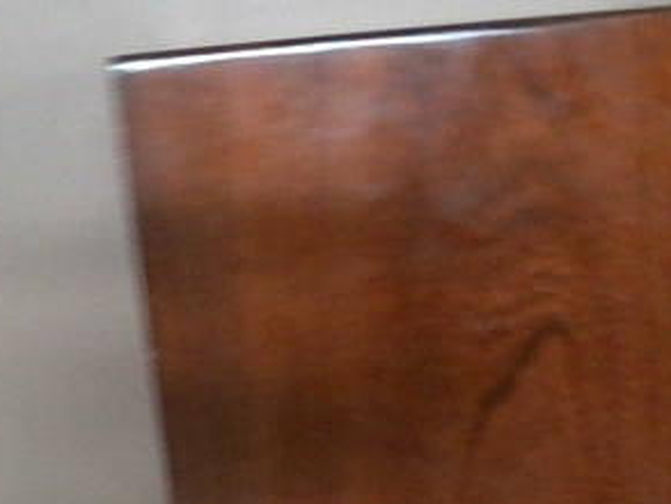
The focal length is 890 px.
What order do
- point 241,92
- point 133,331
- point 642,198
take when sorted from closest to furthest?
1. point 241,92
2. point 642,198
3. point 133,331

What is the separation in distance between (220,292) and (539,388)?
132mm

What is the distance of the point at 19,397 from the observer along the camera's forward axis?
55.5 cm

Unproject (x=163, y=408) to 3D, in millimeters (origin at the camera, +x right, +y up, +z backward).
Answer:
(-69, -62, -347)

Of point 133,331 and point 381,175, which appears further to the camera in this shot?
point 133,331

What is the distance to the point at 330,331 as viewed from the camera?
34.5 cm

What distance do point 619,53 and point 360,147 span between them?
0.322ft

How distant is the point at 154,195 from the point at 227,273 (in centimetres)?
4.0

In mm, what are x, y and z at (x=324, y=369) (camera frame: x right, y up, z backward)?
(-5, -46, -348)

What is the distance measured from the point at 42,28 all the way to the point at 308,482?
31.0 centimetres

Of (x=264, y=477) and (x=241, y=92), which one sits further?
(x=264, y=477)

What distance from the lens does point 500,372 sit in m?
0.354

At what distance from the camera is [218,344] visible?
342 millimetres

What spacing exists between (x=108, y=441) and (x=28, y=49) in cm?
25.1

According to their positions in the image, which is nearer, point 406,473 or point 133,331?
point 406,473

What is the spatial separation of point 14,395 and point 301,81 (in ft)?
1.114

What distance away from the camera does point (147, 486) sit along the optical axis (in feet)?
1.896

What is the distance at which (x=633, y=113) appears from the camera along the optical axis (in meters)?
0.335

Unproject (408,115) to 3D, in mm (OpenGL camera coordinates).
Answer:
(26, 49, -328)

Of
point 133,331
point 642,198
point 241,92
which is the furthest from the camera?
point 133,331

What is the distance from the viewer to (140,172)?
0.325 m

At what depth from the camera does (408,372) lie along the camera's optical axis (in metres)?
0.351

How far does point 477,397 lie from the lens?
35.6 cm
